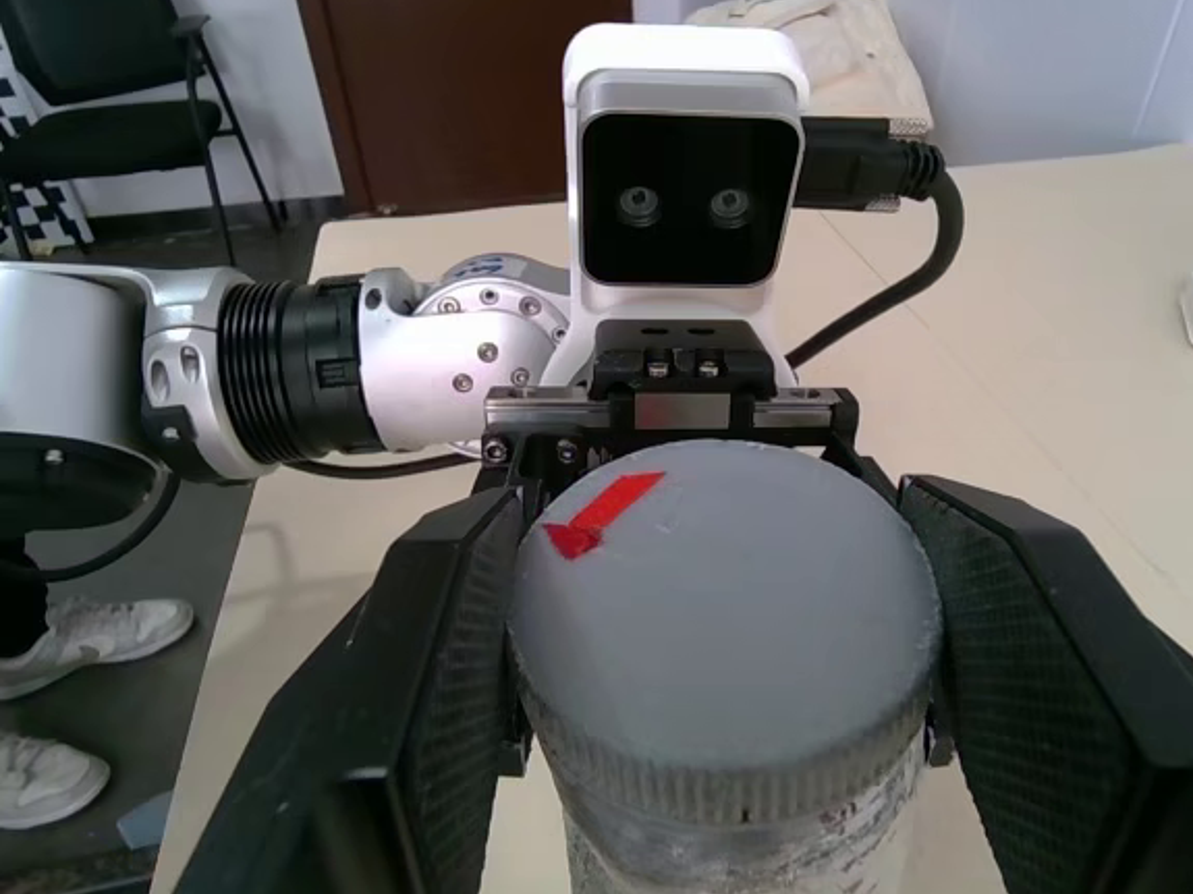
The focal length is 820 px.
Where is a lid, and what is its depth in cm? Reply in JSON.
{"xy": [714, 625], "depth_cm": 8.4}
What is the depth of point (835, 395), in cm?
16.7
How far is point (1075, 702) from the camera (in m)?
0.062
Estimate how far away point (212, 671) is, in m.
0.322
